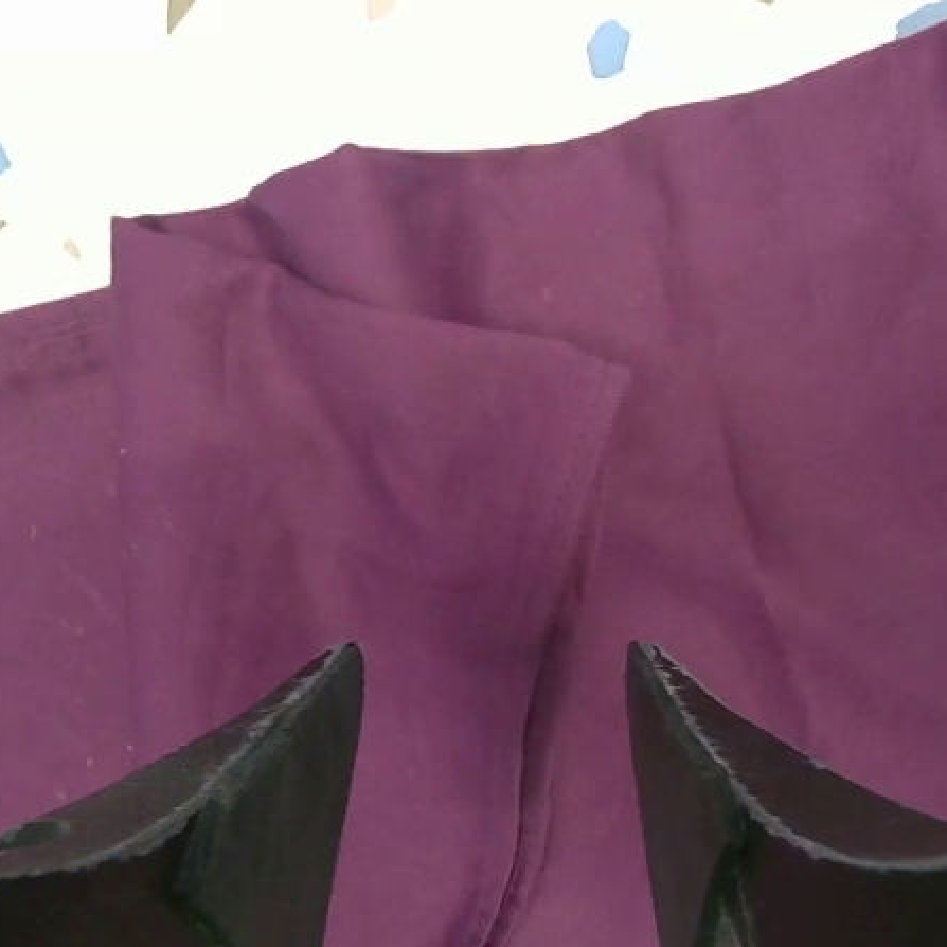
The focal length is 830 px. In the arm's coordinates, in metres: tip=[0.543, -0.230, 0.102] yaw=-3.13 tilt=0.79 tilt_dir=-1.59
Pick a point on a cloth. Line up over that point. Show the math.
Cloth: at (820, 412)
Where the gripper would land: (499, 597)
Offset right in the picture: about 0.087 m
Offset up in the picture: about 0.048 m
Picture right, in the arm's axes = (cos(yaw), sin(yaw)) = (cos(-3.13), sin(-3.13)) = (-1.000, -0.012)
Picture up, in the arm's axes = (-sin(yaw), cos(yaw)) = (0.012, -1.000)
Move = offset right * picture right + offset up * picture up = 0.087 * (-1.000, -0.012) + 0.048 * (0.012, -1.000) = (-0.086, -0.049) m
Target = tip + move = (0.543, -0.230) + (-0.086, -0.049) = (0.457, -0.279) m
Length of the move = sqrt((-0.086)^2 + (-0.049)^2) = 0.099 m
Lined up before moving (within 0.02 m)? 0.099 >= 0.02, so no
